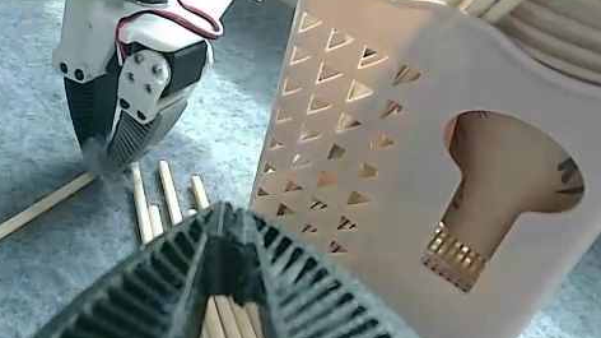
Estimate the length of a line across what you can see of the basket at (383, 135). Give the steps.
Actual size ≈ 13.4 cm
Edge pixels: (286, 58), (581, 255)
Size in the image = √((581 - 286)² + (255 - 58)²) = 355 px
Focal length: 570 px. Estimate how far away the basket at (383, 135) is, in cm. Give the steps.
Distance = focal length × actual size / size in the image = 570 × 13.4 / 355 = 21.5 cm
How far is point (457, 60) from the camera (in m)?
0.199
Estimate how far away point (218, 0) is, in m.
0.285
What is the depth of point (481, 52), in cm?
19.3
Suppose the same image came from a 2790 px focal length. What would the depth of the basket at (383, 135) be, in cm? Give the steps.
Distance = focal length × actual size / size in the image = 2790 × 13.4 / 355 = 105.3 cm
